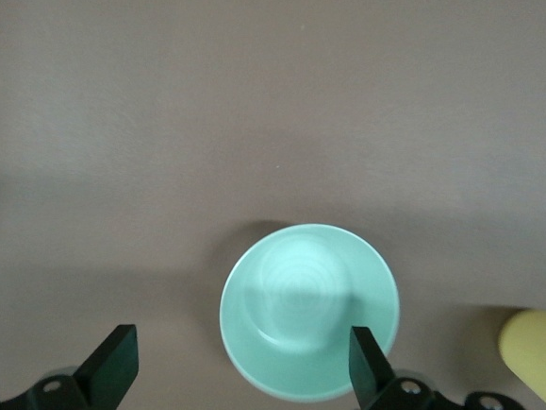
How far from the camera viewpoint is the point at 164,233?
10.62 inches

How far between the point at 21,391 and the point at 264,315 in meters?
0.191

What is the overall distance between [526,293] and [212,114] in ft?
0.956

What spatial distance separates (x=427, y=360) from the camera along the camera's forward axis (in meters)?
0.298

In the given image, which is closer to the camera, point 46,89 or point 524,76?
point 46,89

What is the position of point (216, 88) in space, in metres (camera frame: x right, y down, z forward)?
(-0.041, -0.085, 0.267)

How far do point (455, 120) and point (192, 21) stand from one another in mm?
212

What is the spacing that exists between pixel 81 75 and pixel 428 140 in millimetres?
262

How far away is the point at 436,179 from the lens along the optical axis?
28.8 cm

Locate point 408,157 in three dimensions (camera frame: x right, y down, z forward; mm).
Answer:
(105, -37, 285)

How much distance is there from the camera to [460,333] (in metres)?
0.299

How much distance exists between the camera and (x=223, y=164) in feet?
0.889

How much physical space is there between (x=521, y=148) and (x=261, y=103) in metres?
0.210

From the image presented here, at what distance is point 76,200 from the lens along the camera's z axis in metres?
0.262

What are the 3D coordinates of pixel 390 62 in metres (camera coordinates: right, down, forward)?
(0.089, -0.108, 0.279)

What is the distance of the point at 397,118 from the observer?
282 millimetres

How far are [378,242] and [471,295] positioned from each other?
9.1 cm

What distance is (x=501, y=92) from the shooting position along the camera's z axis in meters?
0.289

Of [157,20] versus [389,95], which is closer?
[157,20]

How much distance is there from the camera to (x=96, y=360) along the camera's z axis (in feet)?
0.389
